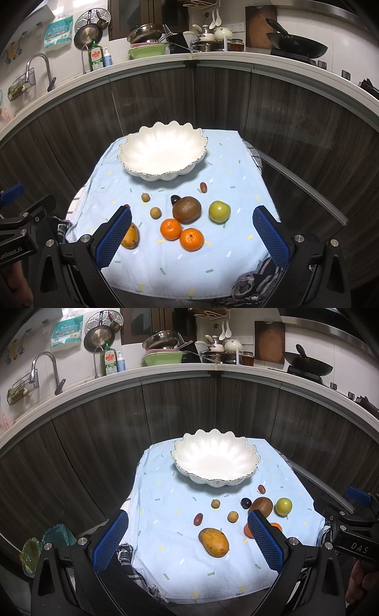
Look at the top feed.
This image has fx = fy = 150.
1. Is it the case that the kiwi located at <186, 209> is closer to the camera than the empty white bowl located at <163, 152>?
Yes.
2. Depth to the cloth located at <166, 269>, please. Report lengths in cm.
21.3 cm.
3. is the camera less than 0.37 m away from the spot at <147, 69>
No.
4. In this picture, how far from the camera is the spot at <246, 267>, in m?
0.201 m.
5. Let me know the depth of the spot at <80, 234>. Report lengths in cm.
25.8 cm.
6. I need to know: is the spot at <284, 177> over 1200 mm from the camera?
No.
